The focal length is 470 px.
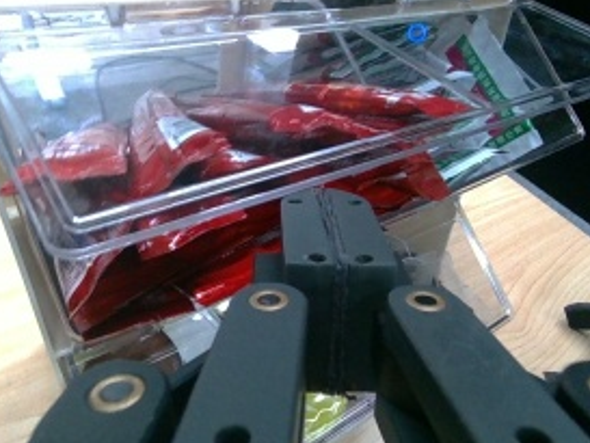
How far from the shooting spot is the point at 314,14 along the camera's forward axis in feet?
0.631

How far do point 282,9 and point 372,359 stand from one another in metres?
0.144

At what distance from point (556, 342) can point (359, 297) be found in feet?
1.320

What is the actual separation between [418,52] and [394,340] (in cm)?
19.0

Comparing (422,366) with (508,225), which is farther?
(508,225)

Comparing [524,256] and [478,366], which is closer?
[478,366]

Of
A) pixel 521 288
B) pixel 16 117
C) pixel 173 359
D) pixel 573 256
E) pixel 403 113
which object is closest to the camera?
pixel 16 117

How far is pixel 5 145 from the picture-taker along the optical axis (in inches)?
4.77

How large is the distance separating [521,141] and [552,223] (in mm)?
352

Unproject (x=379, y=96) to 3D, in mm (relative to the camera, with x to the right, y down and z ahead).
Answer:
(28, -41, 156)

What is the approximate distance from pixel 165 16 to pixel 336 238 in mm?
107

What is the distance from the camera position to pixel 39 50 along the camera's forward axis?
13.8 centimetres

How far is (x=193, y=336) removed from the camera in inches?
9.70

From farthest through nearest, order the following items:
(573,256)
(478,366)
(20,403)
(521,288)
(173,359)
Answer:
1. (573,256)
2. (521,288)
3. (20,403)
4. (173,359)
5. (478,366)

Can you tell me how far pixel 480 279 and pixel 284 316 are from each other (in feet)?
0.932

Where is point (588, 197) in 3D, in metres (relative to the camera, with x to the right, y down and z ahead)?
(0.736, -0.059, 1.178)

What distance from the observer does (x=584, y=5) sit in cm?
105.5

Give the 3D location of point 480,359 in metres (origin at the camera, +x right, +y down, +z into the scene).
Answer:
(0.025, 0.019, 0.062)

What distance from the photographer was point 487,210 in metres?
0.529

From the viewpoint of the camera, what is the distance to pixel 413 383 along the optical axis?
0.066 m

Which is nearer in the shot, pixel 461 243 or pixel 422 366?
pixel 422 366

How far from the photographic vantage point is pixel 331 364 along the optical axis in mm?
91

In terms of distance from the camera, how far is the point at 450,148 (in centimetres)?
21.3
